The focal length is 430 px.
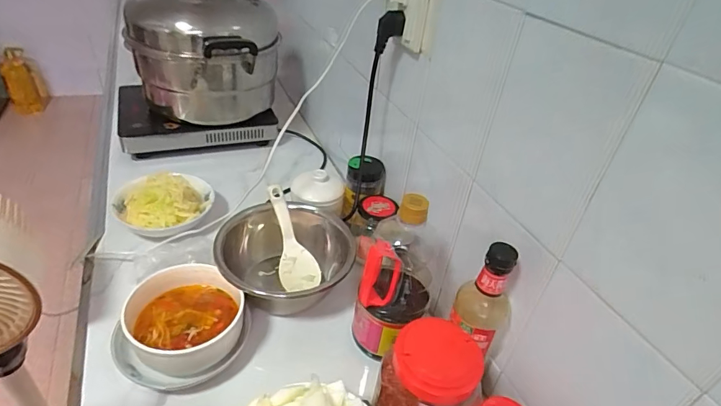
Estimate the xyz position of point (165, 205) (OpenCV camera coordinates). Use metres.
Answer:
(-0.334, 0.004, 0.730)

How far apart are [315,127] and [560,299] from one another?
797mm

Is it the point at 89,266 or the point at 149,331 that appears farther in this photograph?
the point at 89,266

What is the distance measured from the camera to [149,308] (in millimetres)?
587

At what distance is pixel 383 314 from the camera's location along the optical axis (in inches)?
21.93

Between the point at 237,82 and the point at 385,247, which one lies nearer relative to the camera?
the point at 385,247

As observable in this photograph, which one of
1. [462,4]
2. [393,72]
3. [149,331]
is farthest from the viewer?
[393,72]

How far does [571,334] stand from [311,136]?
775mm

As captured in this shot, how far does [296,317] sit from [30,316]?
0.34m

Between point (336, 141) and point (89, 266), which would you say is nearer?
point (89, 266)

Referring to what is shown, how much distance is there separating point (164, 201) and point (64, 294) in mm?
805

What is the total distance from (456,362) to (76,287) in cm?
124.1

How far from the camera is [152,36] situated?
2.785ft

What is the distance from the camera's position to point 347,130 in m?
1.09

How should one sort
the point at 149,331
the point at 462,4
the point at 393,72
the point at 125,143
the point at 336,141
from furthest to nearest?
the point at 336,141 → the point at 125,143 → the point at 393,72 → the point at 149,331 → the point at 462,4

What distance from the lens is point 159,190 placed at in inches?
29.34

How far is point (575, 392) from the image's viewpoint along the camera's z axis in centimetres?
48.5

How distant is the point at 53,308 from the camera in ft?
4.02

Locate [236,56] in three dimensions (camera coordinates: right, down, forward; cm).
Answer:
(-25.2, -29.7, 86.1)

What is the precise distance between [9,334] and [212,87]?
1.825ft

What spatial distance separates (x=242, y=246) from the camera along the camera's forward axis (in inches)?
27.05

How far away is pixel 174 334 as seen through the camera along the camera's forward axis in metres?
0.56

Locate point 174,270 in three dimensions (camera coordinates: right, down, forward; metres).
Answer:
(-0.264, 0.095, 0.602)
